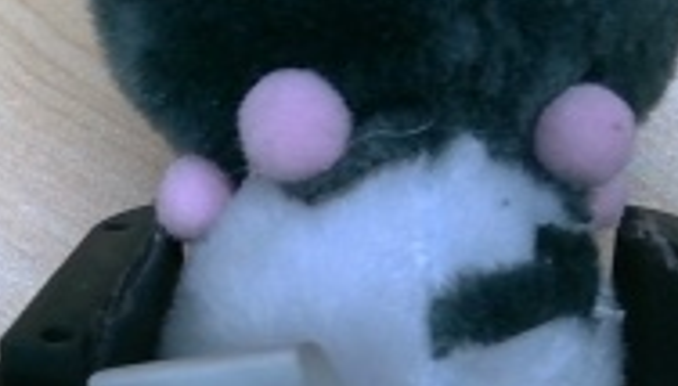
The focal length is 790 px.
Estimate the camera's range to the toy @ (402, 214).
6.3 centimetres
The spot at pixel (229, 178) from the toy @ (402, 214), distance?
2.0 centimetres
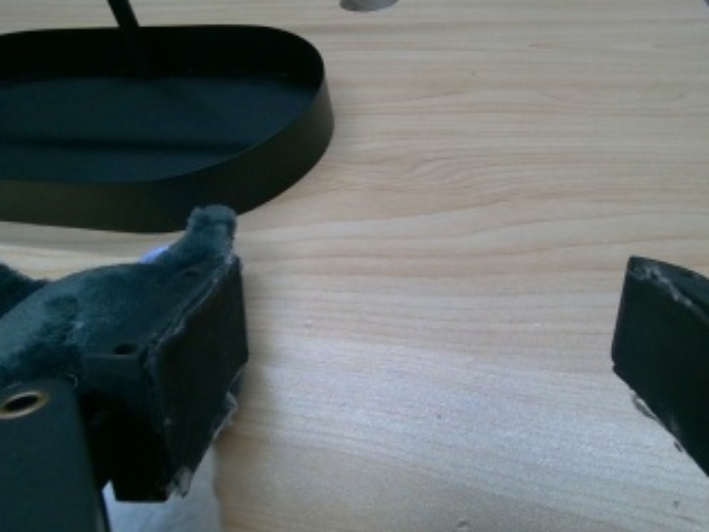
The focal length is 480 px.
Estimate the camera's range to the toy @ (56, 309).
13.7 centimetres
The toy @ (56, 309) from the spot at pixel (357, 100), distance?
20.5 centimetres
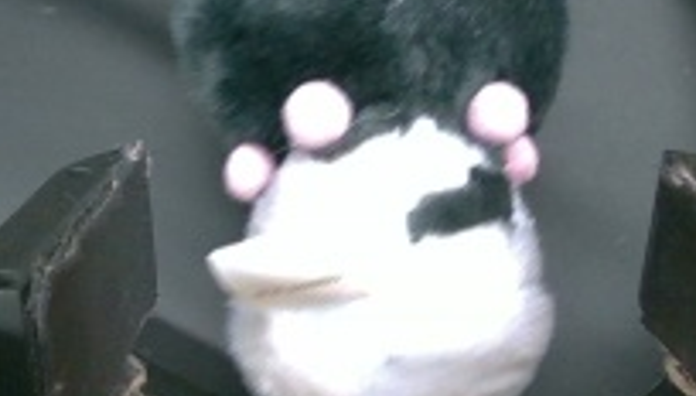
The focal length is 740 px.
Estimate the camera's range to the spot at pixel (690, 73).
16.7 centimetres
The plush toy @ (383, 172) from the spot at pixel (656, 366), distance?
8.6 centimetres
